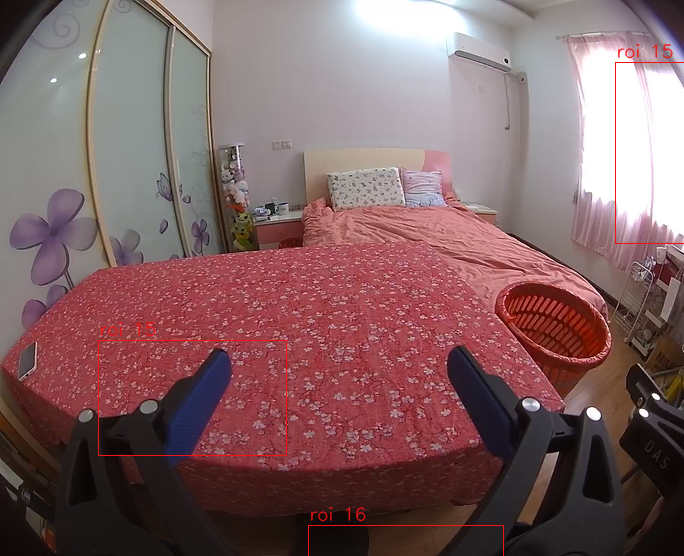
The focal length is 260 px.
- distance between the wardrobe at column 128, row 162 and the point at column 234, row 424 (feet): 5
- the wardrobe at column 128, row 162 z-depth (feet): 3
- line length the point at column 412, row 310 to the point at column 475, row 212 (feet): 7
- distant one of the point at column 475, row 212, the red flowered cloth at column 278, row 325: point at column 475, row 212
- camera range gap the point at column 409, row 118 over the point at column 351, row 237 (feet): 2
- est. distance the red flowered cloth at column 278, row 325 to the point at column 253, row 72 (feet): 8
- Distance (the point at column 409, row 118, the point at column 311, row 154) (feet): 3
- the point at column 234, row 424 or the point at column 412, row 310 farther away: point at column 412, row 310
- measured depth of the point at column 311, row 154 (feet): 7
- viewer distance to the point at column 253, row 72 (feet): 6
